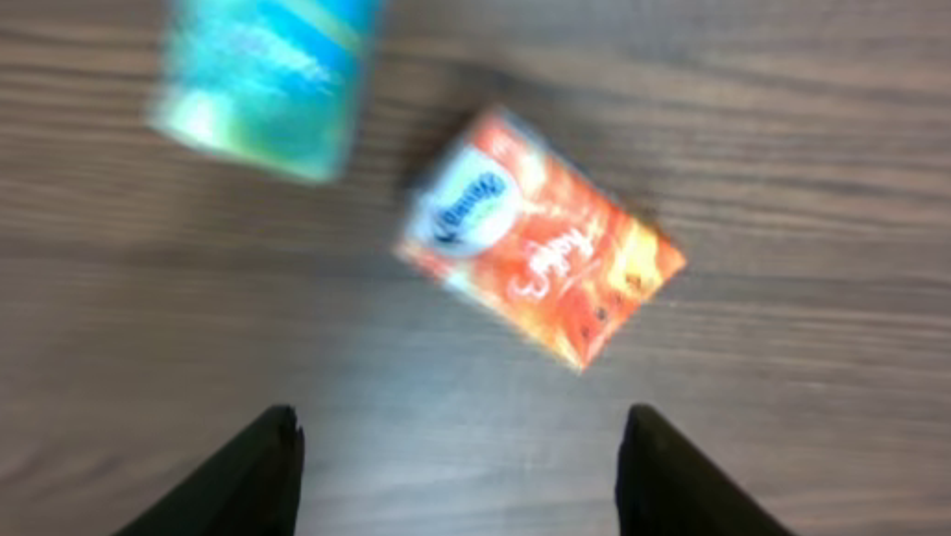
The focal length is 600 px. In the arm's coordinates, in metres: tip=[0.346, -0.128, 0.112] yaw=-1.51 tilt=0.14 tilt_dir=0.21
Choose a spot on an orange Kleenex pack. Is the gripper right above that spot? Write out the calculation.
Orange Kleenex pack: at (527, 241)
Going straight down, the gripper lands at: (439, 250)
Error right in the picture ~ 0.026 m
Error up in the picture ~ 0.003 m
Picture right, in the arm's axes = (cos(yaw), sin(yaw)) = (cos(-1.51), sin(-1.51)) = (0.061, -0.998)
Picture up, in the arm's axes = (-sin(yaw), cos(yaw)) = (0.998, 0.061)
Move = error right * picture right + error up * picture up = 0.026 * (0.061, -0.998) + 0.003 * (0.998, 0.061) = (0.005, -0.026) m
Goal = tip + move = (0.346, -0.128) + (0.005, -0.026) = (0.351, -0.154) m
Distance to move = sqrt(0.005**2 + (-0.026)**2) = 0.026 m
Lined up (within 0.02 m)? 0.026 >= 0.02, so no
